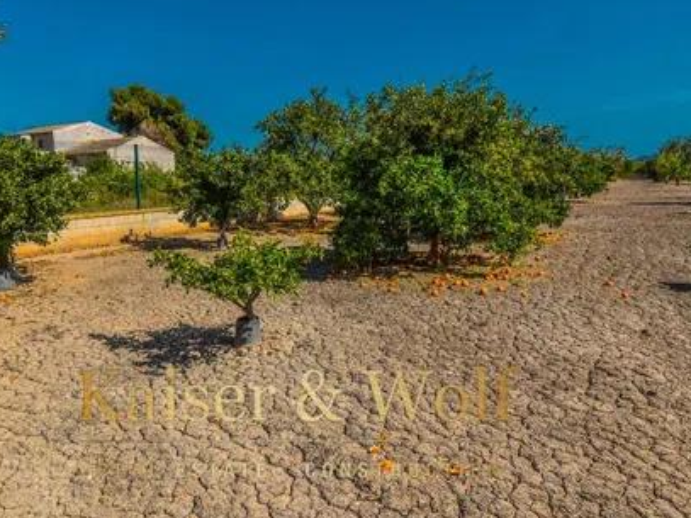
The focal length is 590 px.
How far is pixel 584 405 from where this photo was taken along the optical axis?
6083 mm

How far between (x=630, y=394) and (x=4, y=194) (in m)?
10.5

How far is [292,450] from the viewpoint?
5.19 m

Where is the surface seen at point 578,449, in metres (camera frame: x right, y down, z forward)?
(1.97, 1.61, 5.27)

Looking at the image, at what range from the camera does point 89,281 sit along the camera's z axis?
1231 centimetres

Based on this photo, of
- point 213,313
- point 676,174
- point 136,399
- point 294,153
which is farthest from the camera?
point 676,174

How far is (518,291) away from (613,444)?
5.50 metres

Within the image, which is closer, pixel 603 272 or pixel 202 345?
pixel 202 345

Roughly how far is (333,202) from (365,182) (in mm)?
9279

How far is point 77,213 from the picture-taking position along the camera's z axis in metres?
17.1

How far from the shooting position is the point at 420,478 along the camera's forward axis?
4.81m

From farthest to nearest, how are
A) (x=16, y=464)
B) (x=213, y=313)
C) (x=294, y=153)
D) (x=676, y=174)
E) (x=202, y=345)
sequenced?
(x=676, y=174)
(x=294, y=153)
(x=213, y=313)
(x=202, y=345)
(x=16, y=464)

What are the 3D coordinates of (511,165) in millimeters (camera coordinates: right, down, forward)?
(3590, -2040, 13014)

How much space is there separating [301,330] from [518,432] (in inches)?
144

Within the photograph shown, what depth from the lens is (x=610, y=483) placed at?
4.78 meters

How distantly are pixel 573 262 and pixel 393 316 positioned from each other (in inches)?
248

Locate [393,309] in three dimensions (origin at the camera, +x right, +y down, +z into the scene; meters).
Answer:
(0.75, 0.80, 9.60)

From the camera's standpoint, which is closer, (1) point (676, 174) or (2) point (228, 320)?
(2) point (228, 320)

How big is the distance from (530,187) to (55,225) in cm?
1166

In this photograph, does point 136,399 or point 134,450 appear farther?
point 136,399

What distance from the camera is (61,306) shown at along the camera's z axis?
10.1 m

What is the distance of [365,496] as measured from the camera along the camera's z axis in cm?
459

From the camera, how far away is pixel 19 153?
11019 mm
